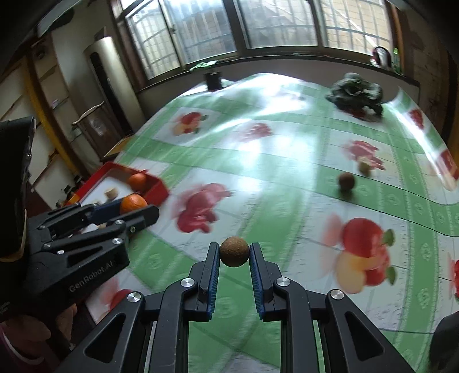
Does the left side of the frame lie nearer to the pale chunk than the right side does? No
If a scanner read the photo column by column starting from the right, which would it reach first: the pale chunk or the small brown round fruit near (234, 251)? The pale chunk
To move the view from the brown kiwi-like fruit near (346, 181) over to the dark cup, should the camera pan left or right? Left
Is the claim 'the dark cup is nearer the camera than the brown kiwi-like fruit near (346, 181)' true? No
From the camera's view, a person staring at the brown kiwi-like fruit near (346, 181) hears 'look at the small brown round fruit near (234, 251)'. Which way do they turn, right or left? Left
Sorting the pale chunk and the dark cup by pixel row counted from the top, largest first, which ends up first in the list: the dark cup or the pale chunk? The pale chunk
